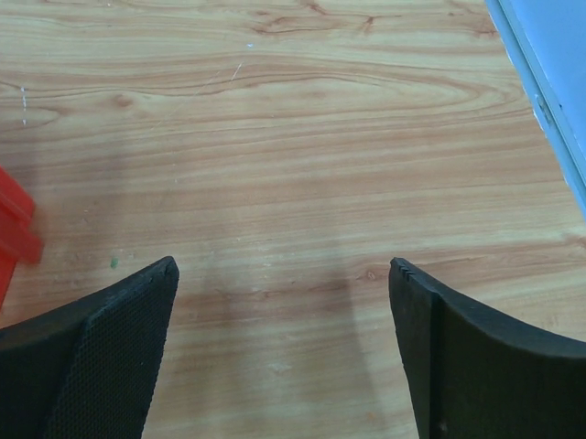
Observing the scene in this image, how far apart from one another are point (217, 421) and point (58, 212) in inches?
4.63

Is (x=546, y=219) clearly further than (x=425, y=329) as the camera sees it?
Yes

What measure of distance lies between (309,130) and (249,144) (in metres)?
0.04

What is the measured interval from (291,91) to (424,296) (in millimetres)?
161

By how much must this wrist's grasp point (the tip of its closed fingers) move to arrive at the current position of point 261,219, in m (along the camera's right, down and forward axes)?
(-0.012, -0.019, 0.050)

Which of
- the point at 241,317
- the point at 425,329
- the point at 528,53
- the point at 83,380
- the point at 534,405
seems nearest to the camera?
the point at 534,405

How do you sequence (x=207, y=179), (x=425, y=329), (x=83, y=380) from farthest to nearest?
(x=207, y=179) > (x=425, y=329) > (x=83, y=380)

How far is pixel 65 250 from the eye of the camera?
177 mm

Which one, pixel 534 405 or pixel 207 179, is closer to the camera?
pixel 534 405

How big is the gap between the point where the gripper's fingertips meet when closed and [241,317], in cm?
4.5

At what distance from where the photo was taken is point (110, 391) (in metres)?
0.10

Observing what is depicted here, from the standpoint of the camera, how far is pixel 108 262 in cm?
17.9

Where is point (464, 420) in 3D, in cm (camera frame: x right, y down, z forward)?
(3.6, 4.2, 8.2)

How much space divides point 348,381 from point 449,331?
0.10m

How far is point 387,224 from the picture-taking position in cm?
21.1

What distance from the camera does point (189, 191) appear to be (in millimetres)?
198

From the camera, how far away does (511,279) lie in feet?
0.70

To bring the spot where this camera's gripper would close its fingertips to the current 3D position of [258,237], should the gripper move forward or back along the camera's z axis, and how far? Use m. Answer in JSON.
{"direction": "forward", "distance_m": 0.046}

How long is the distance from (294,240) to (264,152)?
0.05 metres

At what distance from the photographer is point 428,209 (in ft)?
0.72

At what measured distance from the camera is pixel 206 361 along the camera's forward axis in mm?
171

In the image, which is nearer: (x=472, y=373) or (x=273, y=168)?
(x=472, y=373)

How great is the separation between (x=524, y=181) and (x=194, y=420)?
0.23 metres

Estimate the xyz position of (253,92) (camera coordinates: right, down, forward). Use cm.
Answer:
(-2.3, -7.3, 22.6)

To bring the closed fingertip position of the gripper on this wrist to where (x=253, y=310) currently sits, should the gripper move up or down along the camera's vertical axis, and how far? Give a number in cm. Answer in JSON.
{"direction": "down", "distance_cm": 2.3}

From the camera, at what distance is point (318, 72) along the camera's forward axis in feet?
0.79

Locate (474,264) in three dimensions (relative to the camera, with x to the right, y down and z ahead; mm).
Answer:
(99, 25, 211)
